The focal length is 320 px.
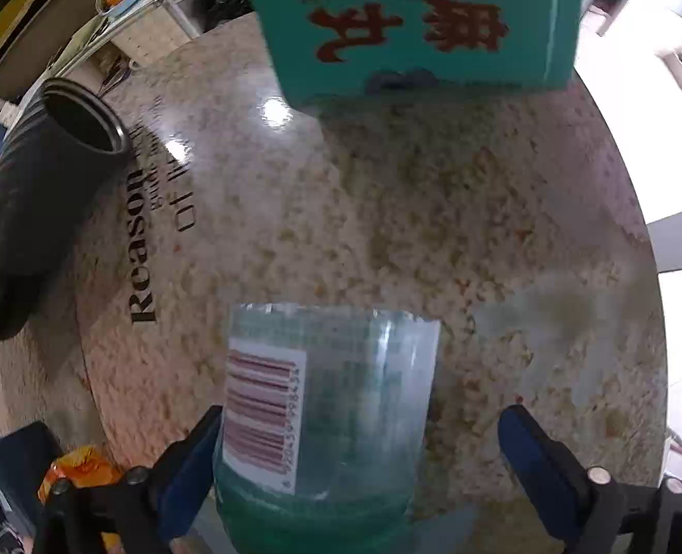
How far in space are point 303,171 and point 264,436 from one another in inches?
4.77

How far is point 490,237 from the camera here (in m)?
0.135

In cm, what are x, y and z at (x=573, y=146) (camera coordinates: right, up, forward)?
(12.5, 7.8, 13.1)

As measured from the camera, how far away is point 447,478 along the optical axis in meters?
0.127

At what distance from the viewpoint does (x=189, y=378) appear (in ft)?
0.503

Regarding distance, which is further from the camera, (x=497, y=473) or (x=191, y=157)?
(x=191, y=157)

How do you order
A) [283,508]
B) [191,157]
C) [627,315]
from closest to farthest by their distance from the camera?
[283,508] → [627,315] → [191,157]

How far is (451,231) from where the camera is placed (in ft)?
0.454

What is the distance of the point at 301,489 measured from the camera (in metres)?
0.070

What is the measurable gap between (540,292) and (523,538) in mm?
145

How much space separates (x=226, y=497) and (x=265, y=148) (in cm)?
15.7

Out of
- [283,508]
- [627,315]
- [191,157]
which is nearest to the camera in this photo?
[283,508]

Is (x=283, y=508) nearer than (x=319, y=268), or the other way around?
(x=283, y=508)

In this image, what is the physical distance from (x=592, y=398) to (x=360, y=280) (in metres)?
0.137

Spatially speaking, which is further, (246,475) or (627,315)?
(627,315)

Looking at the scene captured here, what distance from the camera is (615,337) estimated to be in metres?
0.119

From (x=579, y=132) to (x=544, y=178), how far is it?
0.048m

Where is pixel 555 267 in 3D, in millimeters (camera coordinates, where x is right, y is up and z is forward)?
(103, 8, 129)

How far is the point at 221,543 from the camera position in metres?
0.140

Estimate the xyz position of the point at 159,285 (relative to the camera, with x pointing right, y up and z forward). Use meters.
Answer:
(-0.104, -0.002, 0.161)

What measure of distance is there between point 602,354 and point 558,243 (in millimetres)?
63

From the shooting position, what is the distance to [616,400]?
0.377 feet

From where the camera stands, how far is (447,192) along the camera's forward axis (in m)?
0.140
